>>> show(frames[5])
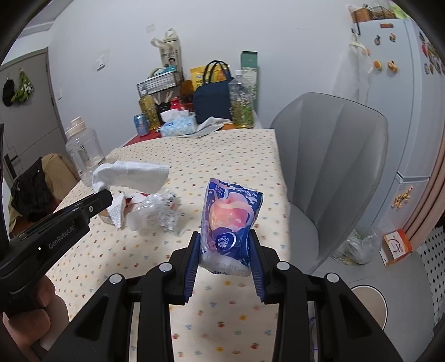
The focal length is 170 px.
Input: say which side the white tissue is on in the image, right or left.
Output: left
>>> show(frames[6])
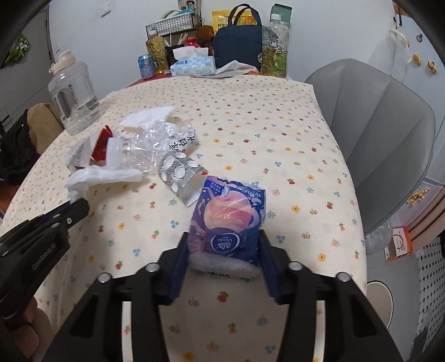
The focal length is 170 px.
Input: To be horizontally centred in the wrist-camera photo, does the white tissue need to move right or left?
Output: right
